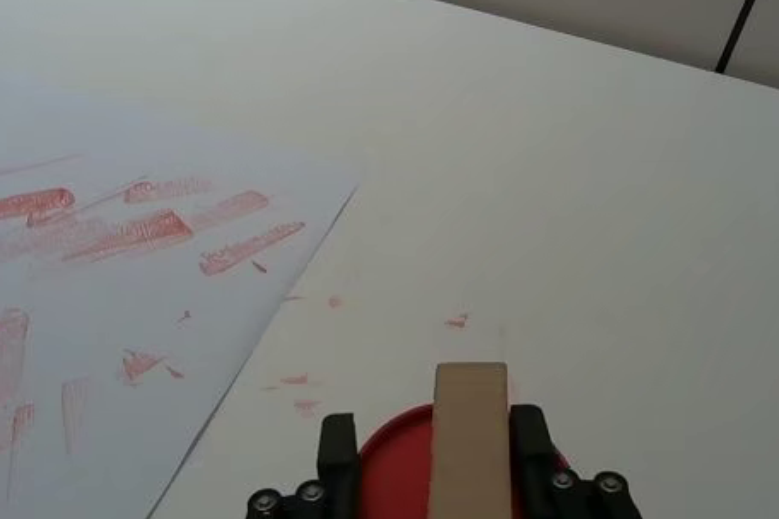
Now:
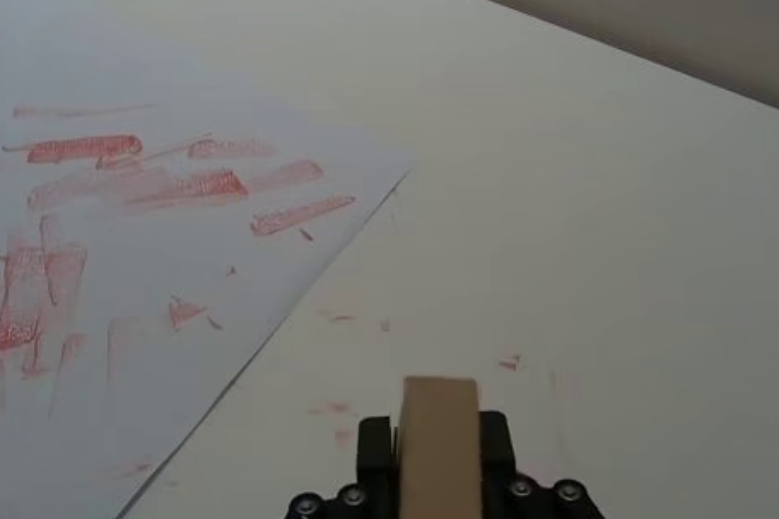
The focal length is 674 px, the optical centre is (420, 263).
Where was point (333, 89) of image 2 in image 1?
[267, 115]
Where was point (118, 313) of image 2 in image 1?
[70, 375]
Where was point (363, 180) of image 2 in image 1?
[310, 203]
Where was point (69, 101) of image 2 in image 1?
out of view
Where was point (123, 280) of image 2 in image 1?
[71, 340]
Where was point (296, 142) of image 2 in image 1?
[236, 173]
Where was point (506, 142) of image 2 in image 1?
[449, 147]
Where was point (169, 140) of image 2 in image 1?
[102, 188]
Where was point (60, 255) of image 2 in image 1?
out of view
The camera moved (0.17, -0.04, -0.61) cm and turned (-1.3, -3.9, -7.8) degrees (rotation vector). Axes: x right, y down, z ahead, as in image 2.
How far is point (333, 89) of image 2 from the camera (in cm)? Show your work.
Match in image 1: (267, 115)
Lens distortion: small
Without the rotation = (267, 115) rotated by (1.3, 3.9, 7.8) degrees = (336, 85)
Parallax in y = 85 - 89 = -4 px, too small to triangulate
Depth by eye ≈ 31.4 cm
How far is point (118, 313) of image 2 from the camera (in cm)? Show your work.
Match in image 1: (70, 375)
Lens distortion: small
Without the rotation = (70, 375) rotated by (1.3, 3.9, 7.8) degrees = (117, 312)
Parallax in x = 117 - 118 = -1 px, too small to triangulate
Depth by eye ≈ 21.8 cm
